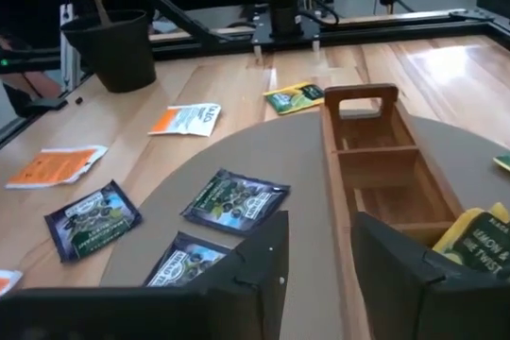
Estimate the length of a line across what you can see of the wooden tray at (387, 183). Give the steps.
Physical span ≈ 8.0 cm
Edge pixels: (332, 215), (457, 201)
Span in pixels = √((457 - 332)² + (215 - 201)²) = 126 px
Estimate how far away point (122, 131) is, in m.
0.39
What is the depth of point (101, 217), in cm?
26.9
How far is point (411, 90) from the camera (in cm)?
41.3
